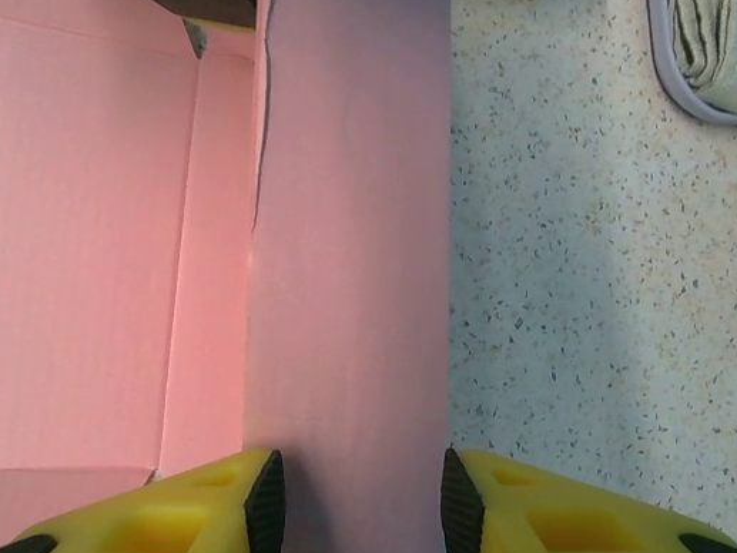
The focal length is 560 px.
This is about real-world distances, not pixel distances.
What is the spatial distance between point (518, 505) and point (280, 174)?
0.068 m

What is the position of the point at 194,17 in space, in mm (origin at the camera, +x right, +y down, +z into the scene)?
(-40, -59, 126)

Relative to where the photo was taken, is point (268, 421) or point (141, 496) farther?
point (268, 421)

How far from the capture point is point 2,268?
0.530 feet

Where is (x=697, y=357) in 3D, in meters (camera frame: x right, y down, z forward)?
(0.159, 0.039, 0.272)

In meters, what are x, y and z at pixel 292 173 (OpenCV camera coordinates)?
(-0.014, -0.019, 0.104)

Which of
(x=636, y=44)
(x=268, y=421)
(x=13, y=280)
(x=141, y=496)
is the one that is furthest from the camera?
(x=636, y=44)

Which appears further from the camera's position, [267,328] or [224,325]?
[224,325]

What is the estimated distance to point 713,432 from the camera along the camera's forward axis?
272 millimetres

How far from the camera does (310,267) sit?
103 millimetres

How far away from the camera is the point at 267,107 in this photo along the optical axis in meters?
0.103

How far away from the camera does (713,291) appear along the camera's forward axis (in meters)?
0.279

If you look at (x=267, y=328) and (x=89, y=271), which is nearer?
(x=267, y=328)

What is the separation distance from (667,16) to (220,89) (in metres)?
0.213

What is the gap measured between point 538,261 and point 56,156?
0.614 feet

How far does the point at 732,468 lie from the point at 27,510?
301 millimetres

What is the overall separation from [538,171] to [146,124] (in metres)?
0.161

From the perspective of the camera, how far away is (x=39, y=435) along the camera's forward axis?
0.529ft

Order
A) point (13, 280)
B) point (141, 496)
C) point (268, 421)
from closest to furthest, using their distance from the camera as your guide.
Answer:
point (141, 496)
point (268, 421)
point (13, 280)

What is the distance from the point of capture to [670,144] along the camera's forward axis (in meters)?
0.276

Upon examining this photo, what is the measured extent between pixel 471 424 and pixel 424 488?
12.6 centimetres

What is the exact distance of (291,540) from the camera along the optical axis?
9.6cm

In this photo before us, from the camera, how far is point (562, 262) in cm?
24.7
